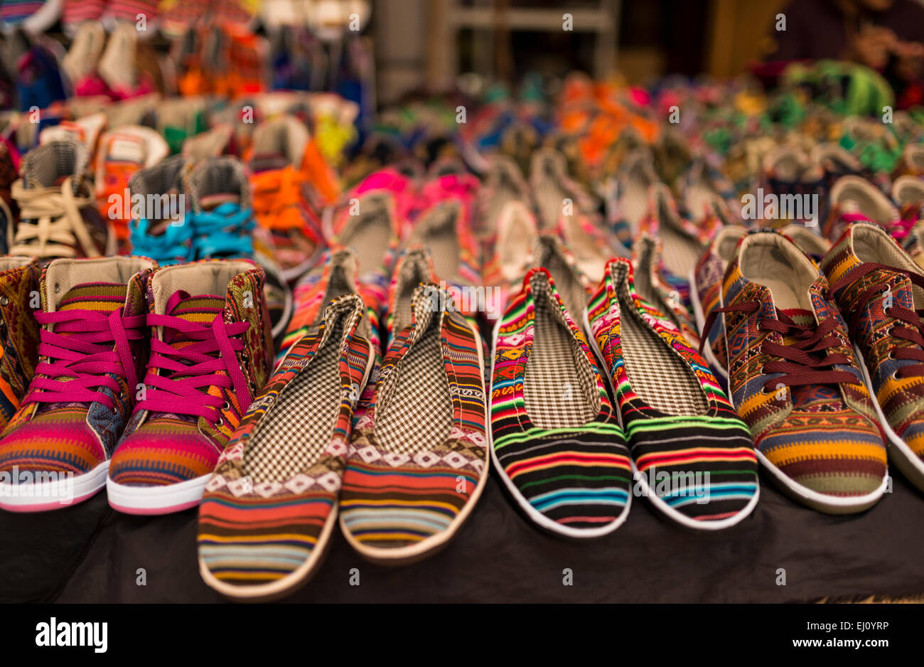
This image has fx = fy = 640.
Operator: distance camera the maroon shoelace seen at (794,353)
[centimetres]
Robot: Approx. 49.0 cm.
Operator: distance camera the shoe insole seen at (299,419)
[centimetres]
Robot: Approx. 47.1 cm.
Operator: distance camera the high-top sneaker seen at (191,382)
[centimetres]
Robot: Approx. 47.7 cm.
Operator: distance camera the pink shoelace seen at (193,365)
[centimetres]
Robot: Approx. 49.1 cm.
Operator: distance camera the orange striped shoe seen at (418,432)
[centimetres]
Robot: Approx. 47.7 cm.
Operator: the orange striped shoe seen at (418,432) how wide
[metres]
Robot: Approx. 0.095 m.
